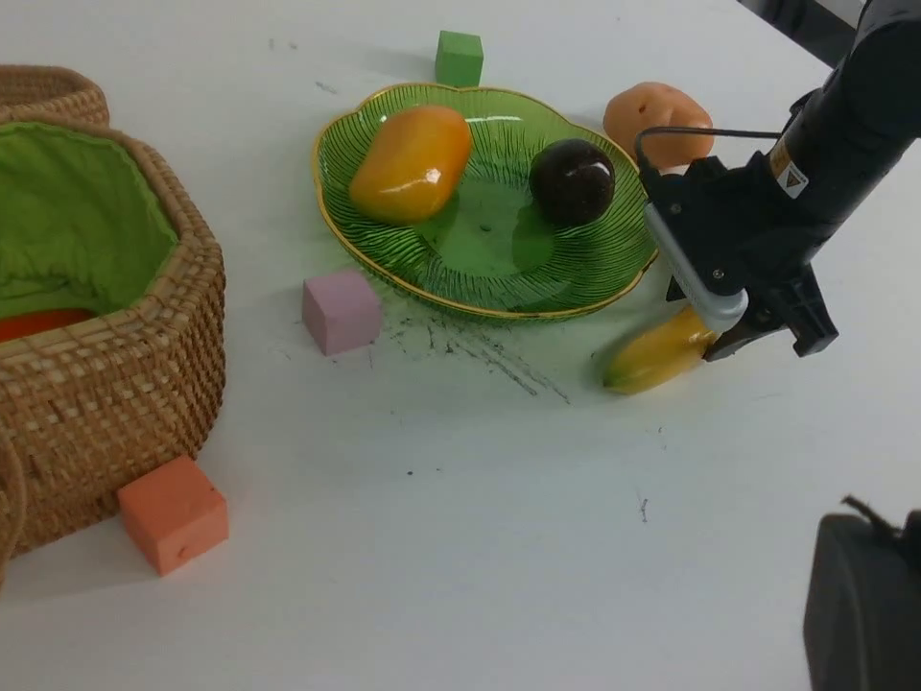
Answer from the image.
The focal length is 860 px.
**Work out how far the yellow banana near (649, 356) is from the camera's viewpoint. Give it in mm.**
About 542mm

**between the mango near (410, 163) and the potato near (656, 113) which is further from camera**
The potato

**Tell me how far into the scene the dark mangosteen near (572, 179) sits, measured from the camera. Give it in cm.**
About 60.5cm

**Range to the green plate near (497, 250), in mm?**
About 611mm

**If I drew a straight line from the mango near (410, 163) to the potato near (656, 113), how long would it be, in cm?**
About 22.3cm

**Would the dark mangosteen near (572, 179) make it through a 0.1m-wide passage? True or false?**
True

